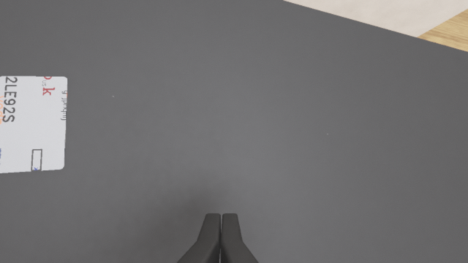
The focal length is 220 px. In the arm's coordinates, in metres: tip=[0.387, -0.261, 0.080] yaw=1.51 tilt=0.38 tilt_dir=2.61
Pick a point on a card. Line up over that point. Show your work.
Card: at (32, 123)
Where the gripper would land: (209, 202)
Gap right in the picture ≈ -0.160 m
Gap up in the picture ≈ 0.073 m
Picture right, in the arm's axes = (cos(yaw), sin(yaw)) = (cos(1.51), sin(1.51)) = (0.061, 0.998)
Picture up, in the arm's axes = (-sin(yaw), cos(yaw)) = (-0.998, 0.061)
Move = gap right × picture right + gap up × picture up = -0.160 × (0.061, 0.998) + 0.073 × (-0.998, 0.061) = (-0.083, -0.155) m
Goal = tip + move = (0.387, -0.261) + (-0.083, -0.155) = (0.304, -0.416) m
Length of the move = √((-0.083)² + (-0.155)²) = 0.176 m
Lined up before moving (within 0.02 m)? 0.176 ≥ 0.02, so no
